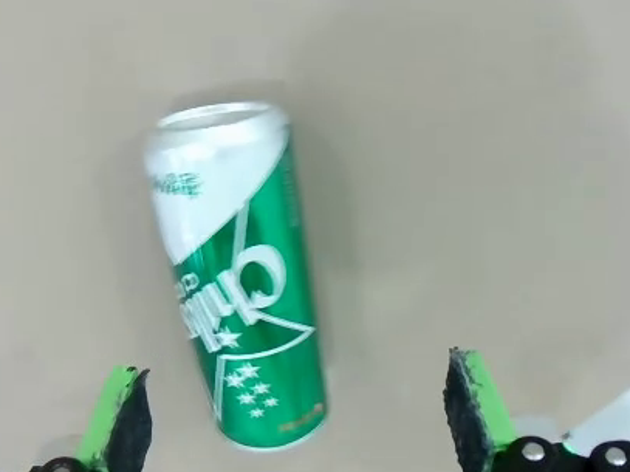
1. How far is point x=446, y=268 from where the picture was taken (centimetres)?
25.0
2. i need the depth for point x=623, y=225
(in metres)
0.249
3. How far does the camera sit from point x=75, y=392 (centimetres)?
26.5
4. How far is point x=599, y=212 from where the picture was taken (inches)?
9.7
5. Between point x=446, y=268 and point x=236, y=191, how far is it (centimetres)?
11.5
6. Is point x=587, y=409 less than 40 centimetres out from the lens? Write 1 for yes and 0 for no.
1
